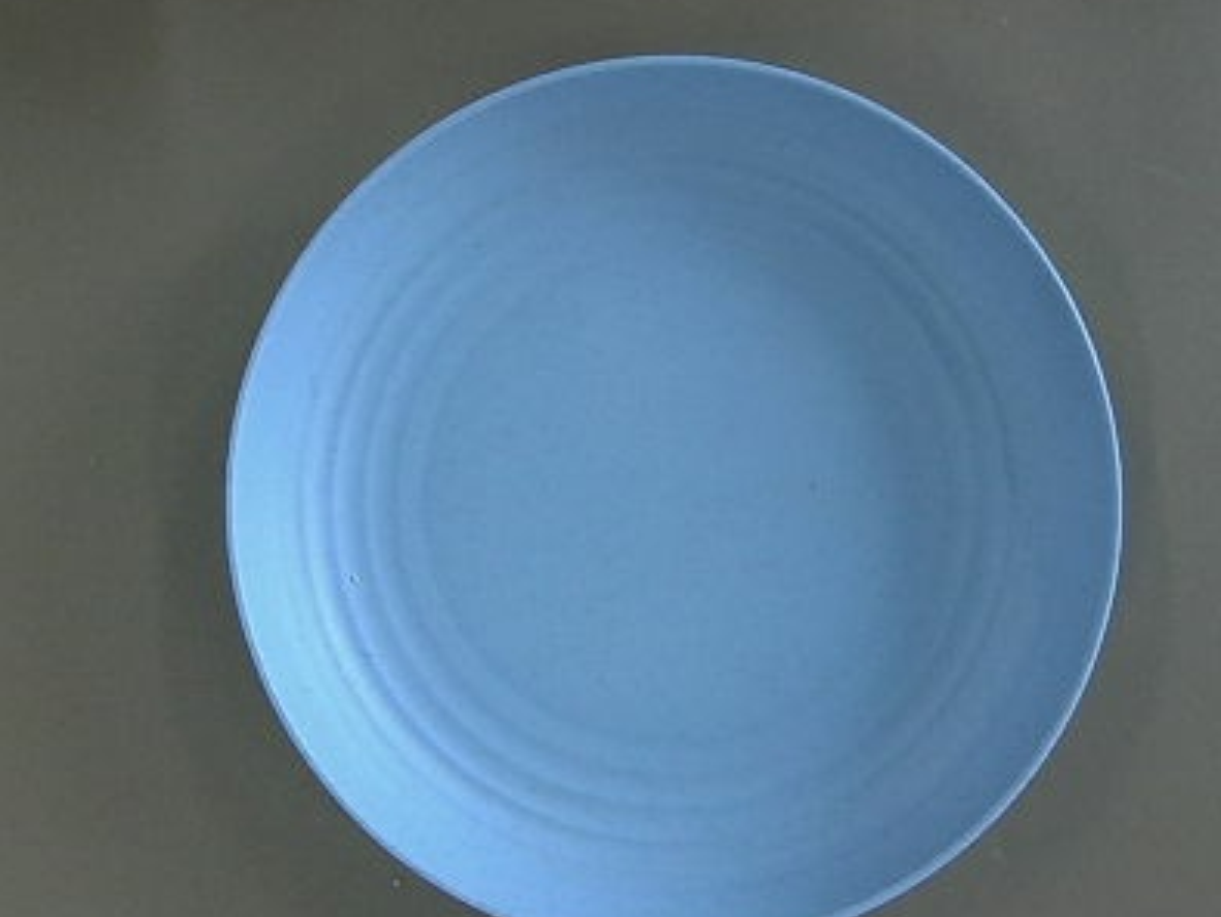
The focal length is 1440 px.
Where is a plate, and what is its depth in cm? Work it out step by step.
Pixel: (680, 500)
Edge pixels: (227, 504), (1120, 504)
Size in pixels = 1120 - 227 = 893 px
Real size ~ 22.6 cm
Distance = focal length * real size / size in pixels = 1440 * 22.6 / 893 = 36.4 cm
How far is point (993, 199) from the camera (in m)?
0.374
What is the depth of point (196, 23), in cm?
39.7
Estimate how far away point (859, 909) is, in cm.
35.7
